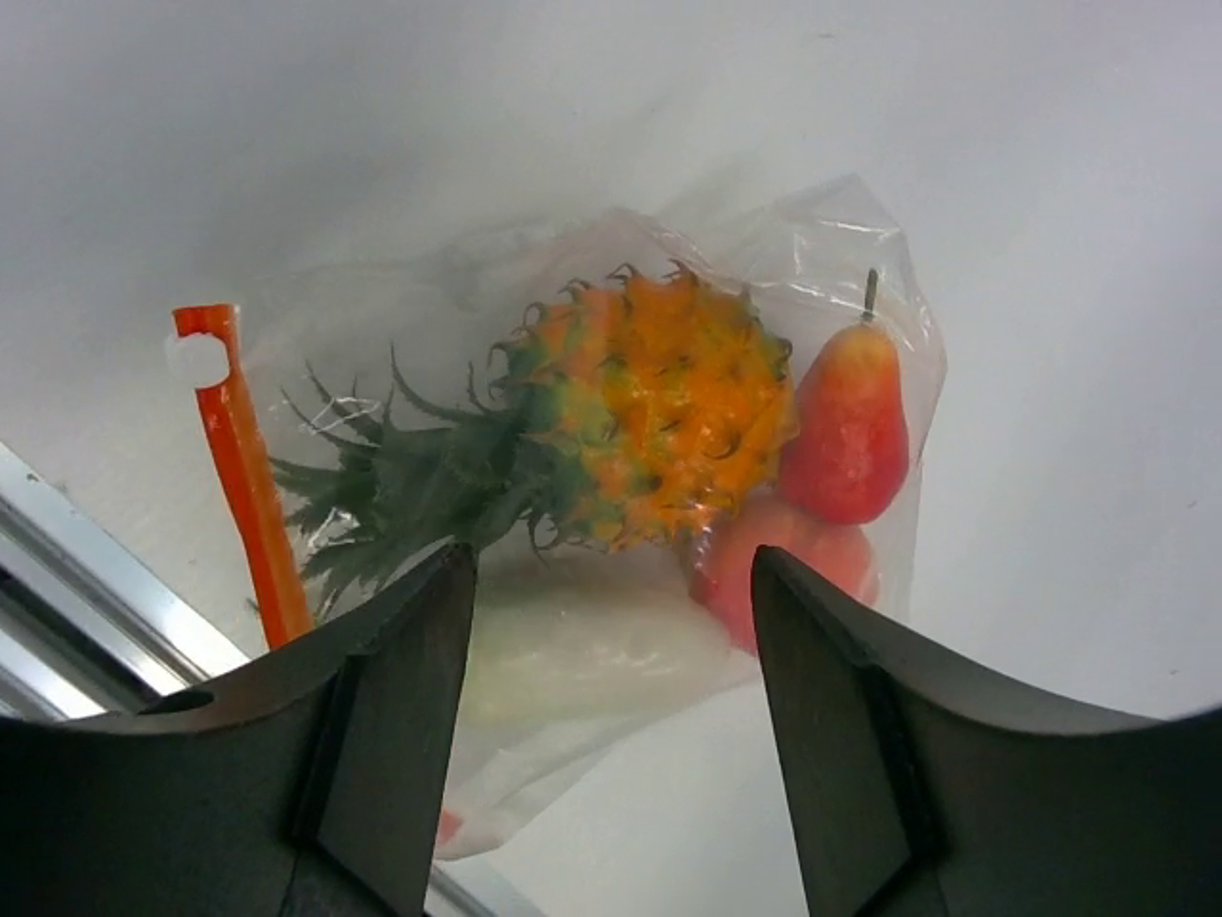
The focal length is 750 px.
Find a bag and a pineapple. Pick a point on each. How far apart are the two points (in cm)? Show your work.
Bag: pixel (596, 402), depth ≈ 24.7 cm
Pineapple: pixel (642, 411), depth ≈ 24.7 cm
Gap in the image plane ≈ 1.5 cm
Depth gap = 24.7 - 24.7 = 0.0 cm
Total distance = √(gap in the image plane² + depth gap²) = √(1.5² + 0.0²) = 1.5 cm
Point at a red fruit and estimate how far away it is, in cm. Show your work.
Position in the image: (846, 463)
Edges: (803, 384), (903, 410)
Size in the image = √((903 - 803)² + (410 - 384)²) = 103 px
Real size ≈ 4.1 cm
Depth = focal length · real size / size in the image = 750 · 4.1 / 103 = 29.9 cm
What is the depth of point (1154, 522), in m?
0.512
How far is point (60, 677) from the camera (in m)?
0.266
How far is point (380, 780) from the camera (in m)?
0.093
